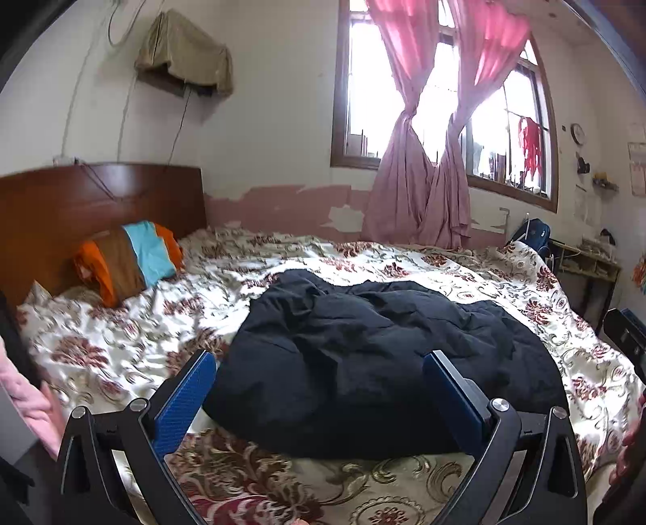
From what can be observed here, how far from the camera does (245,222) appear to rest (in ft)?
5.338

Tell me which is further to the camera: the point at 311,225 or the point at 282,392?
the point at 311,225

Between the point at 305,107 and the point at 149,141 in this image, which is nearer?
the point at 149,141

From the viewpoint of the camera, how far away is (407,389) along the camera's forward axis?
0.751 ft

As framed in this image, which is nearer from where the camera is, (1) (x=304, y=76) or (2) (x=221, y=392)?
(2) (x=221, y=392)

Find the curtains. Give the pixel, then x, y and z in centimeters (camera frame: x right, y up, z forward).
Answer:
[420,201], at (60.1, 46.7, 134.2)

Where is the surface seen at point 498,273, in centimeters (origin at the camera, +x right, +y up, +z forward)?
(99.4, 4.0, 111.5)

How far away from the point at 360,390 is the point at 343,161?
1.465 metres

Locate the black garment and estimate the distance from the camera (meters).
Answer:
(383, 355), 0.266 meters

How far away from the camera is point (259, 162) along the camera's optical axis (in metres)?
1.497

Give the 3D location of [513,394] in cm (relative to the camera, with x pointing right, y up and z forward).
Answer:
(23.9, -14.0, 21.1)

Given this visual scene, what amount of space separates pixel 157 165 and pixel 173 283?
792 mm

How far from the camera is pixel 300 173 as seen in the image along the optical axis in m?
1.484

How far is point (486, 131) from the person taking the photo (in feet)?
3.964

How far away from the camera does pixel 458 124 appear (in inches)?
47.01

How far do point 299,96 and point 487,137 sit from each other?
1329 millimetres

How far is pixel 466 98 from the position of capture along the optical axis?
1.077 meters

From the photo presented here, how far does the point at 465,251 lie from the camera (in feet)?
4.237

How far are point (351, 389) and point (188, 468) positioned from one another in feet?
0.644

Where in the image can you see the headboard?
(93, 198)
